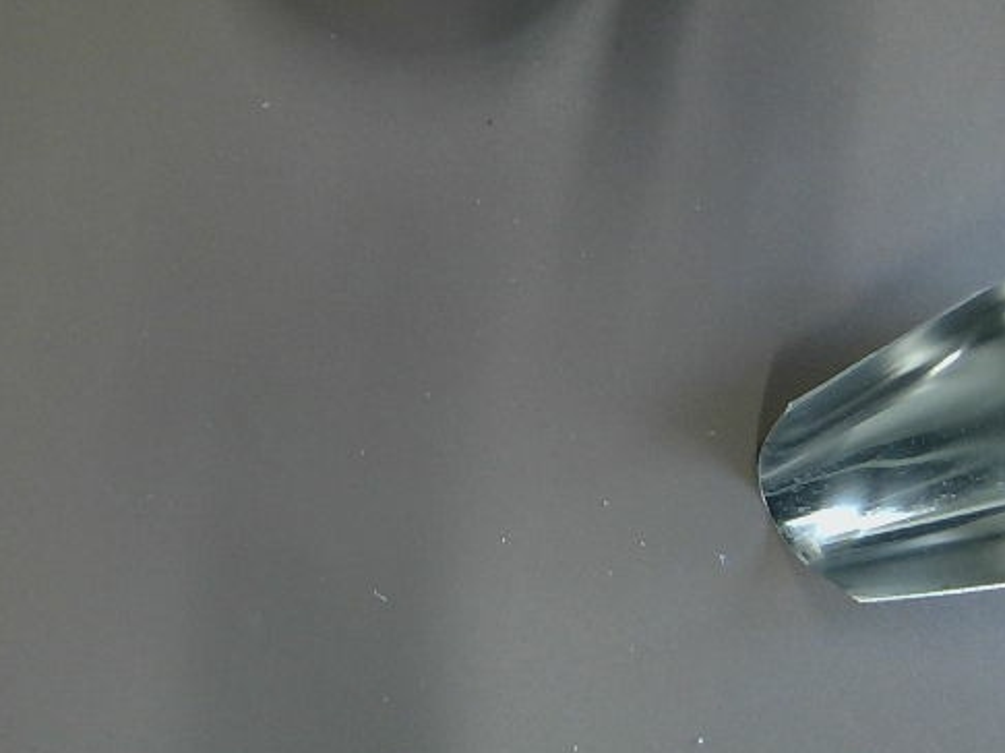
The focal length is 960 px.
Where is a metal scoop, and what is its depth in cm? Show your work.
Location: (977, 443)
Endpoints: (942, 314), (977, 589)
Span in the image = √((977 − 942)² + (589 − 314)²) = 277 px
Actual span ≈ 8.9 cm
Depth = focal length × actual span ÷ span in the image = 960 × 8.9 ÷ 277 = 30.8 cm
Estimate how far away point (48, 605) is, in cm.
33.3
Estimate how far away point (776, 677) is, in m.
0.327
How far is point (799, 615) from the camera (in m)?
0.327
